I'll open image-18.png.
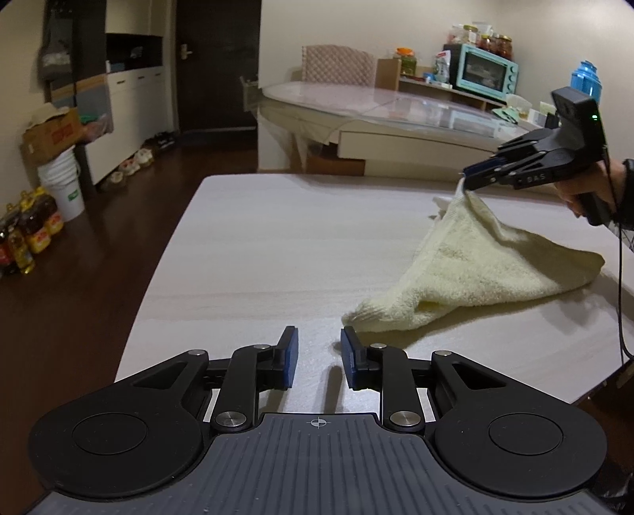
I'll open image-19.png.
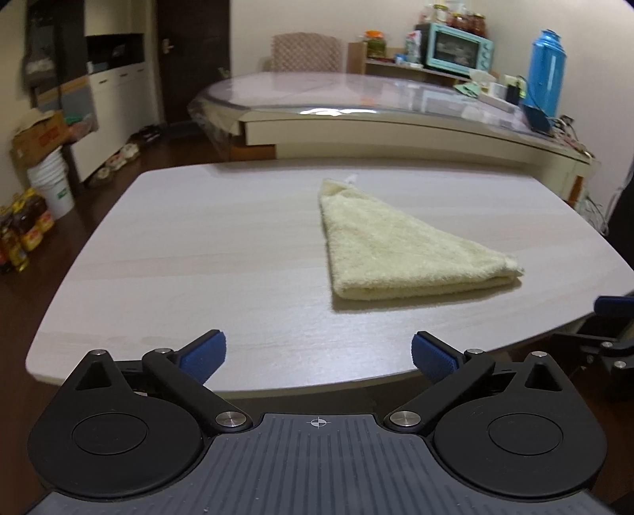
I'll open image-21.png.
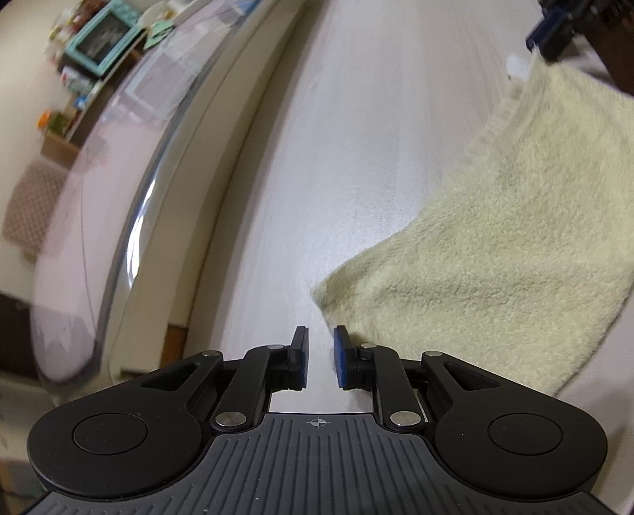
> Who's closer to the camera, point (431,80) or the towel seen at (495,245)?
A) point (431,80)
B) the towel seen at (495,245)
B
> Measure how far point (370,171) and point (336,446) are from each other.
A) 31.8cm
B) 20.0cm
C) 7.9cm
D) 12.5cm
B
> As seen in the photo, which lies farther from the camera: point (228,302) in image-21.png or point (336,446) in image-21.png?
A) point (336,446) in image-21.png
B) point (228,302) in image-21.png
B
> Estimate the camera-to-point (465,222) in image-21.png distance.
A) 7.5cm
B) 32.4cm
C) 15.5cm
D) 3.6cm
C
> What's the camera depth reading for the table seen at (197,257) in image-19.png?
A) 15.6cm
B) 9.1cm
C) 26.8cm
C
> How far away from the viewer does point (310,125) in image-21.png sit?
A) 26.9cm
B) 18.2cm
A
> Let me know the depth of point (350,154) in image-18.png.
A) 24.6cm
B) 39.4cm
B
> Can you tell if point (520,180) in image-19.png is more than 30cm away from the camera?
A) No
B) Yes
B
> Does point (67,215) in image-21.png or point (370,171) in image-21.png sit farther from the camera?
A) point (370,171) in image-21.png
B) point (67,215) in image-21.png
B
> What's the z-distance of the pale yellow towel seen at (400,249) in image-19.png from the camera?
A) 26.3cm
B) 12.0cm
A
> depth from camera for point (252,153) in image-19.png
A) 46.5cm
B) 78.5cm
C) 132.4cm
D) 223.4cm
A
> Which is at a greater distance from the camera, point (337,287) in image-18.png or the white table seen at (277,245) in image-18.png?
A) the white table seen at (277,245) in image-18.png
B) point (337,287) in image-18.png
A
